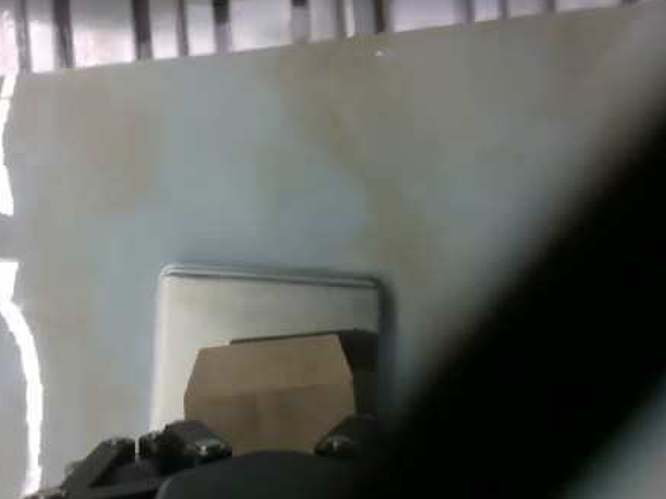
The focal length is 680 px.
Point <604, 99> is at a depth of 34.2 cm.
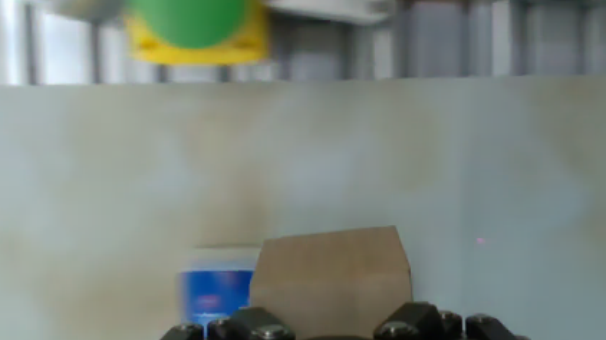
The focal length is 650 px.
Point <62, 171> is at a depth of 42.8 cm.
